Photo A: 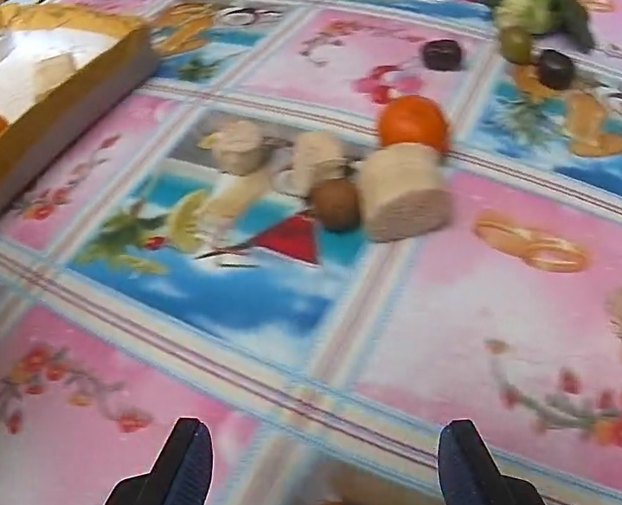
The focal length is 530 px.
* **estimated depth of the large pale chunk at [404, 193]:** 20 centimetres
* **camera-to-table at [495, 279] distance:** 21 centimetres
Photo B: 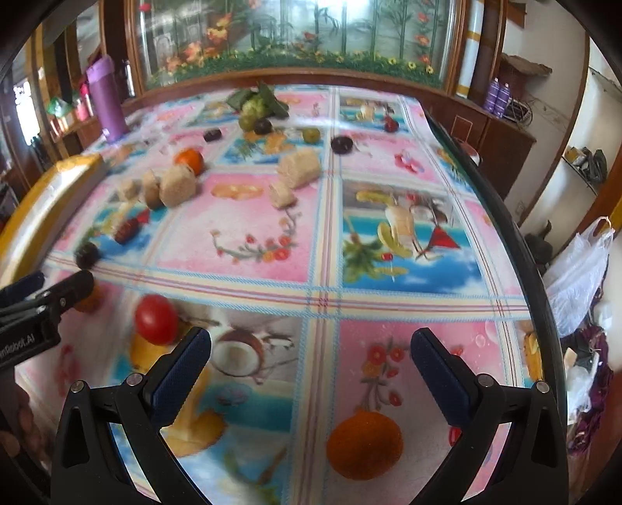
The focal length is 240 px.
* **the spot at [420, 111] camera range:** 38 centimetres
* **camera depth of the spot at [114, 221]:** 19 centimetres
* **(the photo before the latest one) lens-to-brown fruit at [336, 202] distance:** 22 centimetres
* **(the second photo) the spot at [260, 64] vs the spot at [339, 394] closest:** the spot at [339, 394]
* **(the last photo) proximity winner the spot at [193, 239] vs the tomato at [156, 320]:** the tomato at [156, 320]
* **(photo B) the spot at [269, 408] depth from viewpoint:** 11 centimetres
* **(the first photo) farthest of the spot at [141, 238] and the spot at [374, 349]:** the spot at [141, 238]
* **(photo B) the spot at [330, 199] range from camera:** 21 centimetres
